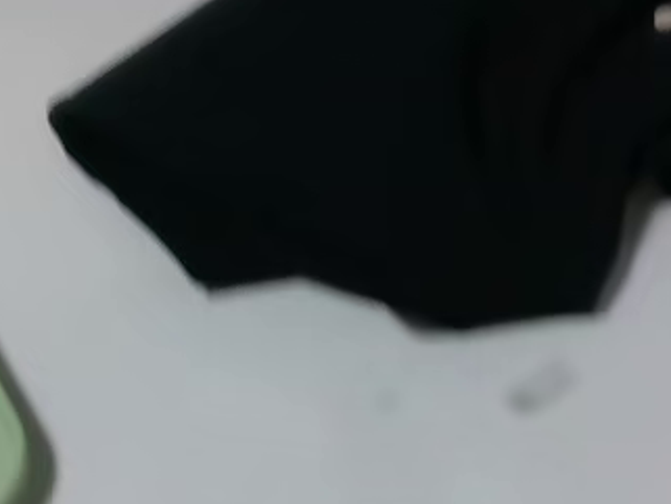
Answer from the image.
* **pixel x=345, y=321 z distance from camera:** 44.8 cm
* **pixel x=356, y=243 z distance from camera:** 44.9 cm
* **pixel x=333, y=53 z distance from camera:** 50.3 cm
